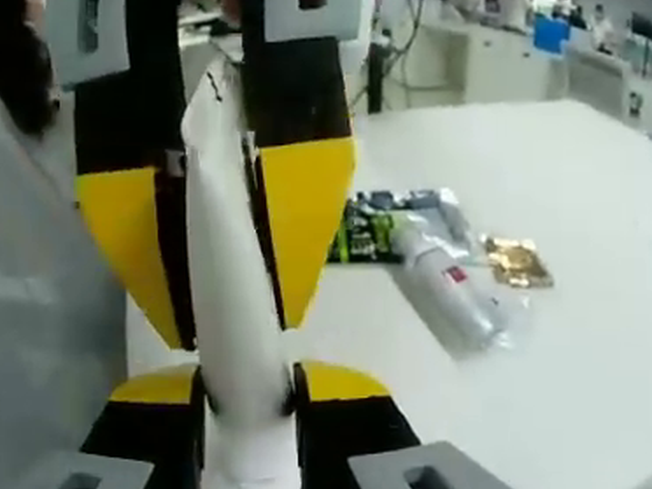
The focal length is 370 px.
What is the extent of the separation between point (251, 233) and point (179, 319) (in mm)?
29

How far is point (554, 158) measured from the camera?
1.696ft

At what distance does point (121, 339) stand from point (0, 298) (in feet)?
0.343

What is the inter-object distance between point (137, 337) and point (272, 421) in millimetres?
180

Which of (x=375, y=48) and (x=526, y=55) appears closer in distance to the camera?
(x=375, y=48)

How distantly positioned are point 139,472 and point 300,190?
0.066 m

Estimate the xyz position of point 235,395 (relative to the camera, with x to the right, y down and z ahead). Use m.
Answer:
(-0.021, 0.039, 0.088)

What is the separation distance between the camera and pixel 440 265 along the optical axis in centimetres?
26.4

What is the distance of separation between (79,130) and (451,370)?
23.9 centimetres

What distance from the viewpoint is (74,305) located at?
0.227m

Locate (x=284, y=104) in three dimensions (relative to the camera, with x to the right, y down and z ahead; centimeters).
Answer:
(-0.8, -3.0, 7.5)

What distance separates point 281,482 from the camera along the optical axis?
16.6 cm

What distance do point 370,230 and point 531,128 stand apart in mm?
507

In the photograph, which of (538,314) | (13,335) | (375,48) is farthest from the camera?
(375,48)

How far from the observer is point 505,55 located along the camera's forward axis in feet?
7.252

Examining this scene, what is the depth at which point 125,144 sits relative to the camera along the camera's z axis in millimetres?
70

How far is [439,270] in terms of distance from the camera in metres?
0.261

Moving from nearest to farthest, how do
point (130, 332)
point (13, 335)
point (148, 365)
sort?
point (13, 335)
point (148, 365)
point (130, 332)

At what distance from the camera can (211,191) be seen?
0.066m

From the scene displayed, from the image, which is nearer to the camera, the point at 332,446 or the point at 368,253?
the point at 332,446

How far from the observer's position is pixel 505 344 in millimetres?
244

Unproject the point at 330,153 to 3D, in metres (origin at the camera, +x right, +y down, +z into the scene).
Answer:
(0.001, -0.019, 0.077)

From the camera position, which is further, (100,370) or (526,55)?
(526,55)
